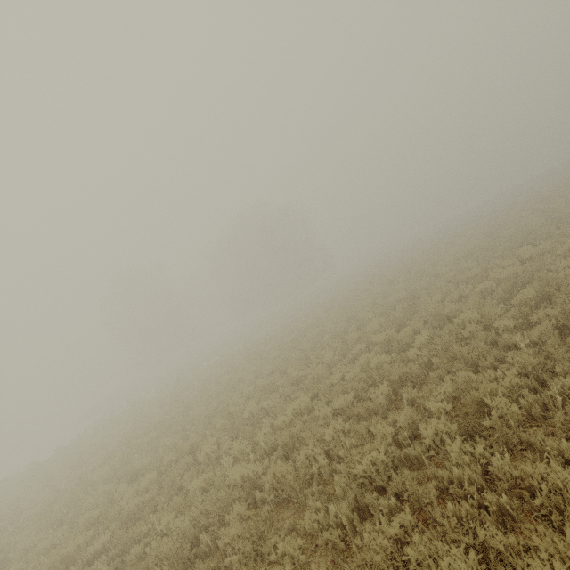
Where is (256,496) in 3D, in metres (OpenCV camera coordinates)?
(-0.57, 4.27, 5.75)

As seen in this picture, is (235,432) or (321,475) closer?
(321,475)

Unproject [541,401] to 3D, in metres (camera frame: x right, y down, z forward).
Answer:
(4.12, 1.86, 4.57)

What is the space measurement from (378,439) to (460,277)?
34.0ft

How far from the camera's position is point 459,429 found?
4.85 metres

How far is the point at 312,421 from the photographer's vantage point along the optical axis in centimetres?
754

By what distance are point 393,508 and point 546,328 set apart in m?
5.13

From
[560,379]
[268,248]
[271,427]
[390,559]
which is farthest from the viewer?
[268,248]

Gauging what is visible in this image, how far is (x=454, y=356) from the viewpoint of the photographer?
6602 mm

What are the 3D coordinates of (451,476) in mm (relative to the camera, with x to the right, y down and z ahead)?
(2463, 2817, 4203)

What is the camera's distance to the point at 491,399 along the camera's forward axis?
4859mm

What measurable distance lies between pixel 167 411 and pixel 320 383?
35.4ft

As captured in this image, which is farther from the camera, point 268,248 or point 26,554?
point 268,248

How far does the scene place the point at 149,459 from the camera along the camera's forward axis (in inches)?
405

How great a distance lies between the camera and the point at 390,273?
927 inches

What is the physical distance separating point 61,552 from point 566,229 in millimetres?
20358

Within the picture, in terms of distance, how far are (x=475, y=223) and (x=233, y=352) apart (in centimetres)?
2645

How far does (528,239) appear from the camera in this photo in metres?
12.7

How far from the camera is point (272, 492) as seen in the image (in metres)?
5.60

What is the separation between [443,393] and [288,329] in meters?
17.6

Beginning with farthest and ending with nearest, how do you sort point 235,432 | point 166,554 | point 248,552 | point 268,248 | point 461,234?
point 268,248
point 461,234
point 235,432
point 166,554
point 248,552

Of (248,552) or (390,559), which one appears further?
(248,552)
